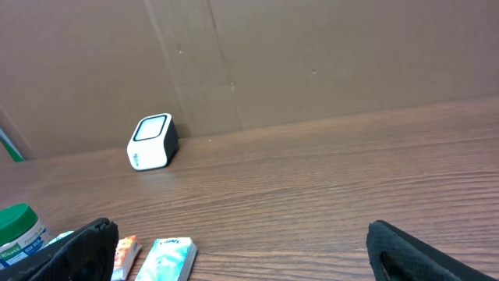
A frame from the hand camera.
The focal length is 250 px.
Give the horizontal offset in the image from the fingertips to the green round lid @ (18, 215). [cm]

left: 28.2 cm

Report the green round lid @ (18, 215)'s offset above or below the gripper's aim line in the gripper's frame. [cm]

down: 14.2 cm

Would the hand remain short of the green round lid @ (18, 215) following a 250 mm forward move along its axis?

no

